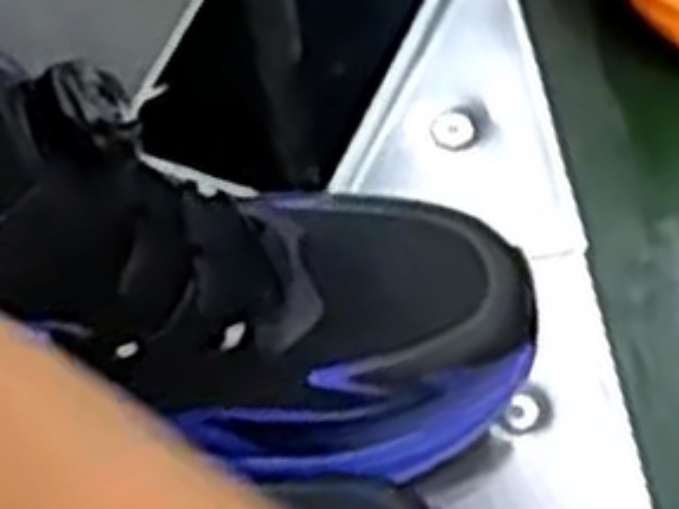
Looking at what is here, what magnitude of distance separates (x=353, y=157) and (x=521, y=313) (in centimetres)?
10.2

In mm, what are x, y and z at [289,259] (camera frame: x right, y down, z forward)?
(-14, 1, 500)

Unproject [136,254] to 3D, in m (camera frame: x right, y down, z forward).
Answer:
(-0.051, 0.000, 0.460)

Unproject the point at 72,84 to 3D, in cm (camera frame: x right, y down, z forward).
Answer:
(-6.2, -4.0, 42.7)

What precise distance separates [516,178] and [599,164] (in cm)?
3.5

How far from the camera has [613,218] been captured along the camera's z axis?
617 mm

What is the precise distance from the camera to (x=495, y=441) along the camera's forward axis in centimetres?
53.5

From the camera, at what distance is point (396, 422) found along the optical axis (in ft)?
1.651

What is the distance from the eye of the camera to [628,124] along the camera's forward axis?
0.643 meters

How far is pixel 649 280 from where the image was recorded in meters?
0.600

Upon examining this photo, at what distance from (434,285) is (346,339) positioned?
0.032m

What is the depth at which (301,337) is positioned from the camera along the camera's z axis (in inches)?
19.27

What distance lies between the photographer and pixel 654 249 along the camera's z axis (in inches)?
23.90

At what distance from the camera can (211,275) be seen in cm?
48.2

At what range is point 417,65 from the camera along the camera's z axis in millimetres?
613
